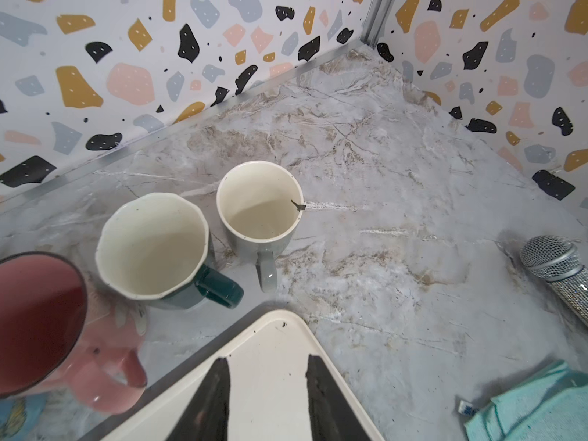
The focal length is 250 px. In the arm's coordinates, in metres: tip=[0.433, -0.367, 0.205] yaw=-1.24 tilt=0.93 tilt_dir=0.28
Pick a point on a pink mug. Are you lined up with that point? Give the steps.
Pink mug: pixel (10, 324)
Spot straight below the gripper: (254, 369)
Gap right in the picture ≈ -0.191 m
Gap up in the picture ≈ 0.031 m
Picture right, in the arm's axes = (cos(yaw), sin(yaw)) = (cos(-1.24), sin(-1.24)) = (0.325, -0.946)
Picture up, in the arm's axes = (-sin(yaw), cos(yaw)) = (0.946, 0.325)
Move = gap right · picture right + gap up · picture up = -0.191 · (0.325, -0.946) + 0.031 · (0.946, 0.325) = (-0.033, 0.191) m
New position = tip + move = (0.433, -0.367) + (-0.033, 0.191) = (0.400, -0.176) m
Length of the move = √((-0.033)² + 0.191²) = 0.194 m
Lined up (within 0.02 m)? 0.194 ≥ 0.02, so no
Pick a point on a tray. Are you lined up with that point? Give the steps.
Tray: pixel (277, 314)
Spot straight below the gripper: (254, 369)
Gap right in the picture ≈ 0.024 m
Gap up in the picture ≈ 0.051 m
Picture right, in the arm's axes = (cos(yaw), sin(yaw)) = (cos(-1.24), sin(-1.24)) = (0.325, -0.946)
Picture up, in the arm's axes = (-sin(yaw), cos(yaw)) = (0.946, 0.325)
Move = gap right · picture right + gap up · picture up = 0.024 · (0.325, -0.946) + 0.051 · (0.946, 0.325) = (0.056, -0.006) m
New position = tip + move = (0.433, -0.367) + (0.056, -0.006) = (0.489, -0.373) m
Length of the move = √(0.056² + (-0.006)²) = 0.056 m
Lined up (within 0.02 m)? 0.056 ≥ 0.02, so no
